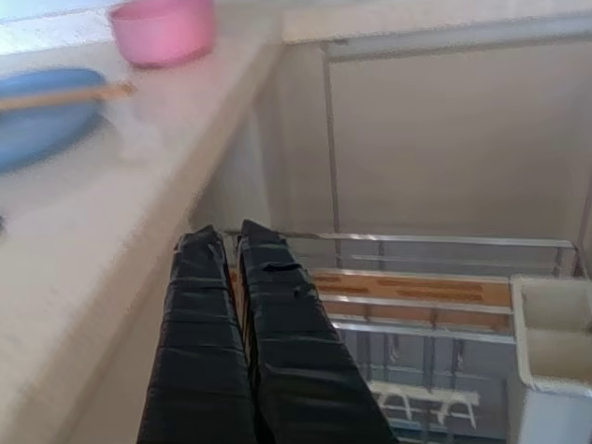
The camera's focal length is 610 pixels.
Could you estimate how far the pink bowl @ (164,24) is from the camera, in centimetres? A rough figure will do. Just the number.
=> 62
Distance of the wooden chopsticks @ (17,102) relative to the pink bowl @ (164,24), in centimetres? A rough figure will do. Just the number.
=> 18
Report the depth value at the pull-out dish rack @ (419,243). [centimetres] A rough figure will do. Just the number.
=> 92
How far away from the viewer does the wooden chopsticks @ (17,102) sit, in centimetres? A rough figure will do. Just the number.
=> 51
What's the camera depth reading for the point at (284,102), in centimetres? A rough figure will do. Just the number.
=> 82
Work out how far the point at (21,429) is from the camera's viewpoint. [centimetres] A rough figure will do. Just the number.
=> 25
